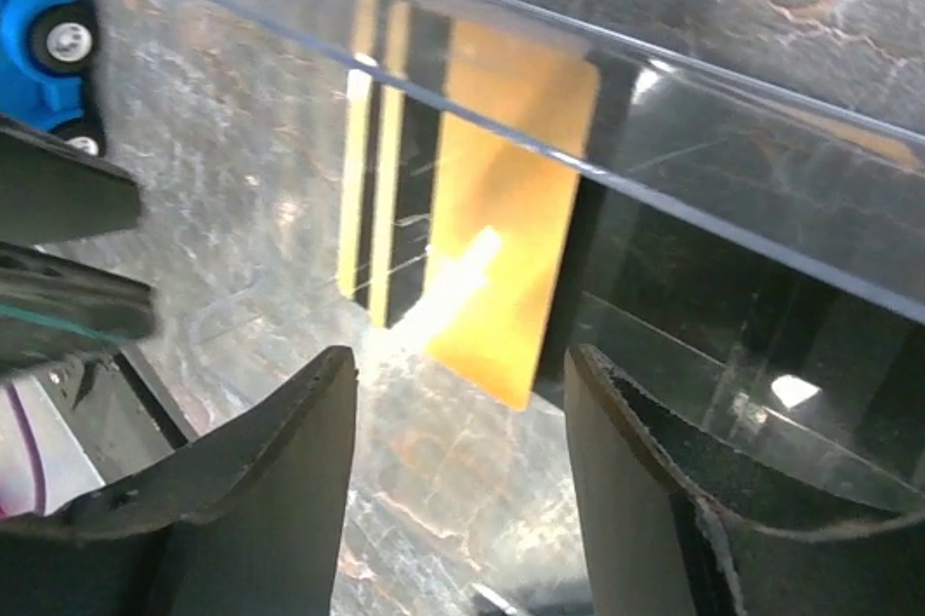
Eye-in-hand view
Find the distance between the blue-and-orange toy car and the camera.
27.6 cm.
Left or right: which way must the jaws travel to line up with the blue-and-orange toy car?
Left.
